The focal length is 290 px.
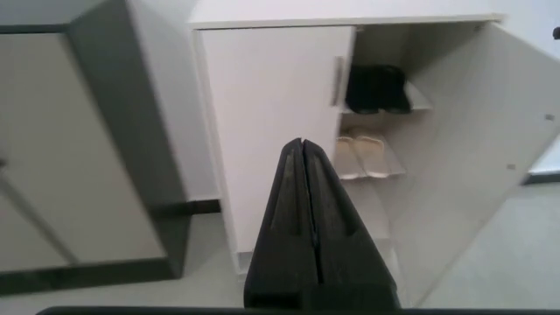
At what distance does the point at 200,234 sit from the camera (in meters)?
1.012

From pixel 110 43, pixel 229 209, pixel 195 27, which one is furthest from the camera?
pixel 229 209

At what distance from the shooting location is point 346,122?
2.872ft

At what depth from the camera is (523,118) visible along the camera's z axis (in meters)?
0.435

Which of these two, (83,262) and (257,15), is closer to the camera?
(257,15)

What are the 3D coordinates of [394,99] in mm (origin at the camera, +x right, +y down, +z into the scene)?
(252, -136, 620)

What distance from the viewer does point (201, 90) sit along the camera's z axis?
0.476 metres

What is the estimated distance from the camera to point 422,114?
666mm

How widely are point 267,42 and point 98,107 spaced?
305 millimetres

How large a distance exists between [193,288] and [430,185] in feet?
2.410

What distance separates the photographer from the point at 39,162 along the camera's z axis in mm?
554

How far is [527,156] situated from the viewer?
43.4 centimetres

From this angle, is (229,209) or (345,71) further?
(229,209)

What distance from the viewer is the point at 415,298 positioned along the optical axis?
0.794 metres

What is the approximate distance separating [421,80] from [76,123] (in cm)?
70.8

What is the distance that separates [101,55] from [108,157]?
7.28 inches

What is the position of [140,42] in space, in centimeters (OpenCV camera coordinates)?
(-31.8, -27.9, 66.9)

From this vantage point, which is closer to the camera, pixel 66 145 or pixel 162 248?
pixel 66 145

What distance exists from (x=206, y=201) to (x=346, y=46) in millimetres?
768

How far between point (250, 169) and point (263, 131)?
0.099 metres

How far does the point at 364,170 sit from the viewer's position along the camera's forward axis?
751 mm

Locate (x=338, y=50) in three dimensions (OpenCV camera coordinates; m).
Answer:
(0.098, -0.180, 0.462)

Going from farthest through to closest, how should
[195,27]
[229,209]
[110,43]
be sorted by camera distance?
1. [229,209]
2. [110,43]
3. [195,27]
